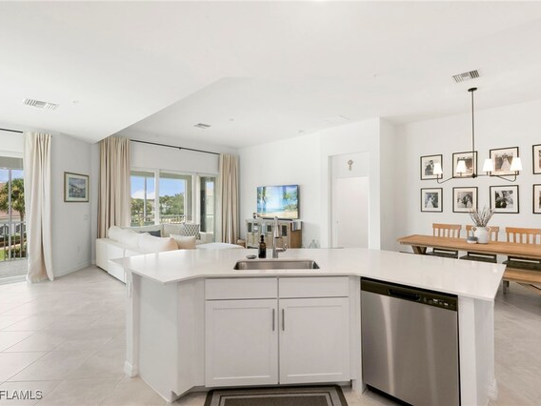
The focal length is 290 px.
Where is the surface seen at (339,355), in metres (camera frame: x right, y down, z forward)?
(0.46, 1.01, 1.88)

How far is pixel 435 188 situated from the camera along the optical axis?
207 inches

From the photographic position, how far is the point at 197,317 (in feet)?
6.14

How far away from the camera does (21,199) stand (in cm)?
572

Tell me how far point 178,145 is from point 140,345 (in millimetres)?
5742

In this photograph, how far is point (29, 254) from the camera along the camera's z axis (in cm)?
473

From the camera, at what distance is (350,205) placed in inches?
239

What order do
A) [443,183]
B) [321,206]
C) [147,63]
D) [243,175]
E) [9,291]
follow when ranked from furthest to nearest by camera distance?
[243,175] > [321,206] > [443,183] > [9,291] > [147,63]

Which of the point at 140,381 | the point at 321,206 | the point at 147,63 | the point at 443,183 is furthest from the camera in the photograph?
the point at 321,206

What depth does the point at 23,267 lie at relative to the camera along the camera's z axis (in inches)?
224

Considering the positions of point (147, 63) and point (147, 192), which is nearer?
point (147, 63)

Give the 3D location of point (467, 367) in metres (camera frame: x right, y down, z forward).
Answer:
(1.03, 0.86, 1.46)

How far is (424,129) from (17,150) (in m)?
7.10

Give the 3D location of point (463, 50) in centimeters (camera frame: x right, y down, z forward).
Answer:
(194, -154, 280)

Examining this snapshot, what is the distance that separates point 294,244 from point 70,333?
180 inches

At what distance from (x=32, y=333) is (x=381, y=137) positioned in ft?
18.2

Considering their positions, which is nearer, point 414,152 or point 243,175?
point 414,152

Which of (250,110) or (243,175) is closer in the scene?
(250,110)

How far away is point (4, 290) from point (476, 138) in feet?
25.8

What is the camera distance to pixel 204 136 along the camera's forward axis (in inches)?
270

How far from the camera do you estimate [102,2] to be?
1.73m

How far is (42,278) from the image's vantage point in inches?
193

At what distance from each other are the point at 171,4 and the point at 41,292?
14.6 feet
